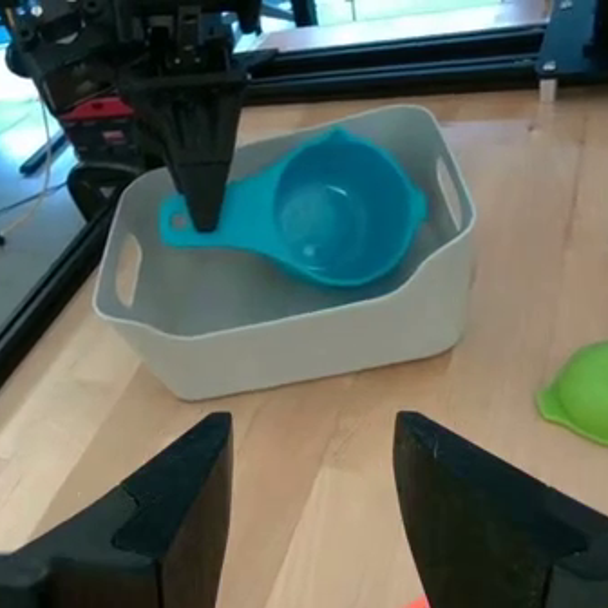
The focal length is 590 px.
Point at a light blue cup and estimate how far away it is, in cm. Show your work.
Position in the image: (326, 207)
Endpoints: (279, 265), (313, 137)
Span in the image = sqrt((313 - 279)^2 + (265 - 137)^2) = 132 px
Actual span: about 7.3 cm
Distance = focal length * actual span / span in the image = 590 * 7.3 / 132 = 32.6 cm
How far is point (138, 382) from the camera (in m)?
0.378
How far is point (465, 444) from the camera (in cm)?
9.1
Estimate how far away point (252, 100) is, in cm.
58.3
